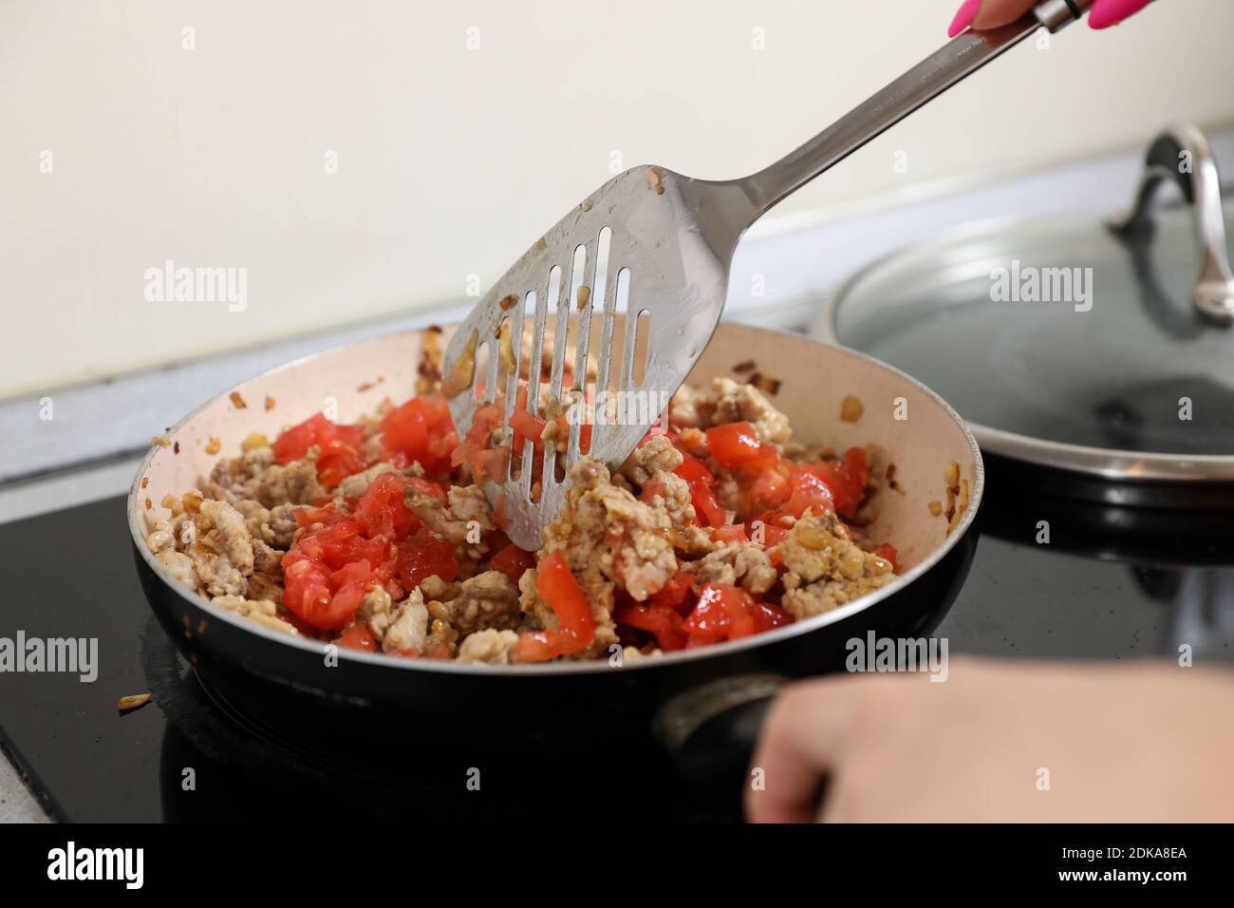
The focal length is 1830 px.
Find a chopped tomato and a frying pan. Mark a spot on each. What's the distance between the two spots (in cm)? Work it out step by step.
Chopped tomato: pixel (729, 615), depth ≈ 54.1 cm
Frying pan: pixel (567, 689), depth ≈ 47.5 cm
Gap across the image ≈ 4.8 cm
Depth gap = 54.1 - 47.5 = 6.6 cm
Straight-line distance = √(gap across the image² + depth gap²) = √(4.8² + 6.6²) = 8.2 cm
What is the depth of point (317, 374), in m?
0.665
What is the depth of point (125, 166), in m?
0.688
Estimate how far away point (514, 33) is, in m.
0.758
